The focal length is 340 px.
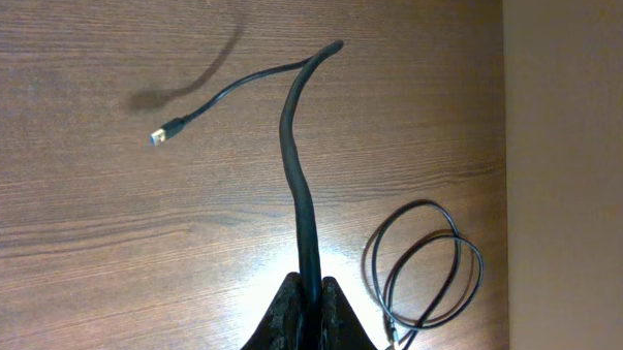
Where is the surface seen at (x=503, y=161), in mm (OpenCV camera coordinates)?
(303, -21, 522)

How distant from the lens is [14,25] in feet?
0.949

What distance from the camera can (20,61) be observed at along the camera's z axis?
292 millimetres

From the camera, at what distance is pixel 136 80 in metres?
0.326

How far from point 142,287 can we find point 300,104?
258mm

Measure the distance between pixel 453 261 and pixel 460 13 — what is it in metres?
0.359

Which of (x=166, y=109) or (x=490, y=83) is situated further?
(x=490, y=83)

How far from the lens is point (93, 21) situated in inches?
12.19

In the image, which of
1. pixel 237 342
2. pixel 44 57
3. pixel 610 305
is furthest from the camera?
pixel 610 305

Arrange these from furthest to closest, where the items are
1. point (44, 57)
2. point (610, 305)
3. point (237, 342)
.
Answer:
1. point (610, 305)
2. point (237, 342)
3. point (44, 57)

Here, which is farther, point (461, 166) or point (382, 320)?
point (461, 166)

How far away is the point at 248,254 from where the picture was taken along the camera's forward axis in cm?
38.1

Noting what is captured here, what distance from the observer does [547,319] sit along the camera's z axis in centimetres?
50.4

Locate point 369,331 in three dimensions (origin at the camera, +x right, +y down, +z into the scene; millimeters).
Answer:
(78, 212, 451)

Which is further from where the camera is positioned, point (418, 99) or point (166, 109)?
point (418, 99)

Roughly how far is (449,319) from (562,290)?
0.165 meters

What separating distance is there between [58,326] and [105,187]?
0.138 metres

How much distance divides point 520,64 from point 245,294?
0.499 m

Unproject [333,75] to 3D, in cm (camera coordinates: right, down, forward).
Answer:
(2.6, -11.9, 40.2)

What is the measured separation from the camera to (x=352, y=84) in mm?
413

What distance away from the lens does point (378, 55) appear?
1.389 feet

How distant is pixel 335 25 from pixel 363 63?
5.7 cm

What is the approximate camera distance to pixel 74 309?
0.322m
